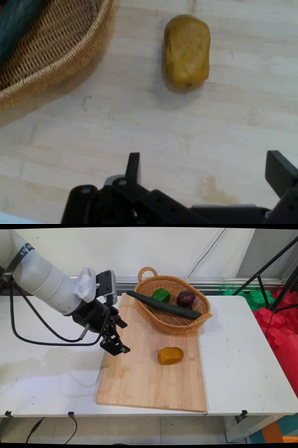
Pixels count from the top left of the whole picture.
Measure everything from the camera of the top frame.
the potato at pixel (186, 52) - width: 5.3 centimetres
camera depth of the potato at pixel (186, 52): 33.0 centimetres
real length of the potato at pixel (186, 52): 9.2 centimetres
